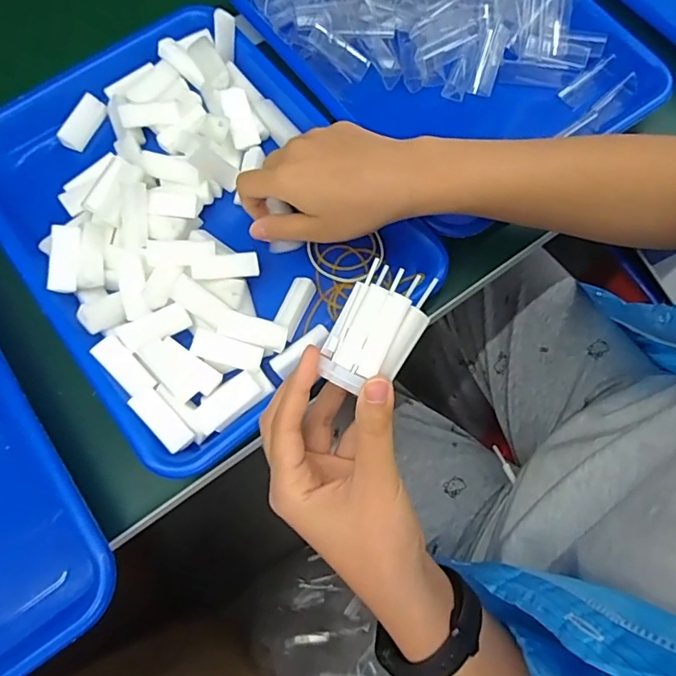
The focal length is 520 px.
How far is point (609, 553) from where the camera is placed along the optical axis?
277 millimetres

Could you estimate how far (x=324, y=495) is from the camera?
0.267 metres

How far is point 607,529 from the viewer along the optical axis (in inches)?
11.92

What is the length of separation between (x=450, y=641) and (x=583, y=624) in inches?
2.84

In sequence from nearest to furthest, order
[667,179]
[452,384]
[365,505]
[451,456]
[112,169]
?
[365,505]
[667,179]
[112,169]
[451,456]
[452,384]

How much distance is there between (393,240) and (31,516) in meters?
0.325

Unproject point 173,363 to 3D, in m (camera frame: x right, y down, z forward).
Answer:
(-0.109, 0.017, 0.353)

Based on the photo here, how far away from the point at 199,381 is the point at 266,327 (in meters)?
0.058

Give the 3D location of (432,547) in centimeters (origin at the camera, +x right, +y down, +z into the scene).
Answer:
(8.7, 19.1, 47.6)

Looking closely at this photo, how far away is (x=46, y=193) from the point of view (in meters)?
0.421

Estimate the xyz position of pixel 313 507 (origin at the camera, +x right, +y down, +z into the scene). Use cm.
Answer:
(-1.2, 8.5, 26.3)

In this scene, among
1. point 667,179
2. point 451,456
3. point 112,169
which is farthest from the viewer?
point 451,456

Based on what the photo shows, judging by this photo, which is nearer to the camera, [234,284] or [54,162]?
[234,284]

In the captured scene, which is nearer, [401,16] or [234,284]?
[234,284]

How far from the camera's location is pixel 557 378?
1.757 feet

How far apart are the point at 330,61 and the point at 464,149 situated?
0.190 m

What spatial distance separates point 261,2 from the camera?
45.2cm

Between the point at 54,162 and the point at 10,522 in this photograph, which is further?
the point at 54,162

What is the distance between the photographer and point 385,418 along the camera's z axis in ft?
0.849

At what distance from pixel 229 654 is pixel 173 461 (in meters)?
0.585

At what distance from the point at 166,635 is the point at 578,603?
2.215 feet

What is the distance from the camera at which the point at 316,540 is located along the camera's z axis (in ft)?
0.875

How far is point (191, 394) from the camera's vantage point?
1.158 ft
